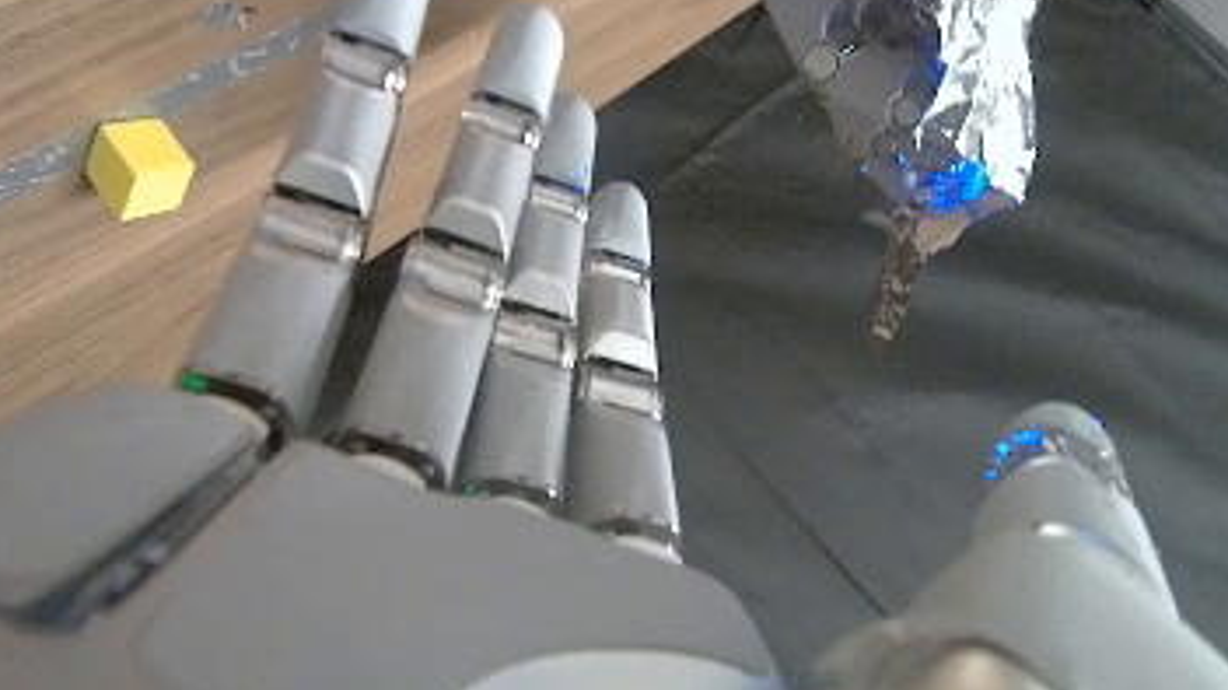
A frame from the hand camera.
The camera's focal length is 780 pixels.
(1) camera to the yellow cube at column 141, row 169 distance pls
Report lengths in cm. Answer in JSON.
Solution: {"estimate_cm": 30.3}
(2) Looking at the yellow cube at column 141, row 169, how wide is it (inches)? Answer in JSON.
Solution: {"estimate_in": 1.4}
